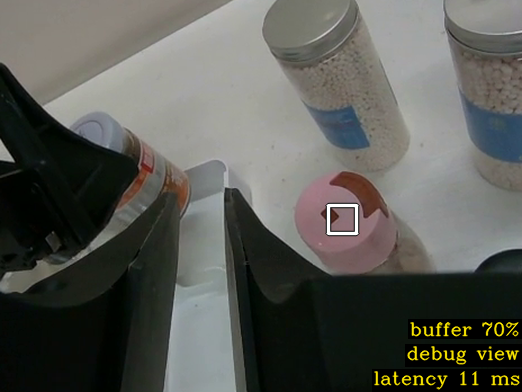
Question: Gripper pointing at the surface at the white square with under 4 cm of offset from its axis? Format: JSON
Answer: {"estimate": false}

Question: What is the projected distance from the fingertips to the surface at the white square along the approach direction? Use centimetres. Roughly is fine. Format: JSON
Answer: {"estimate_cm": 3}

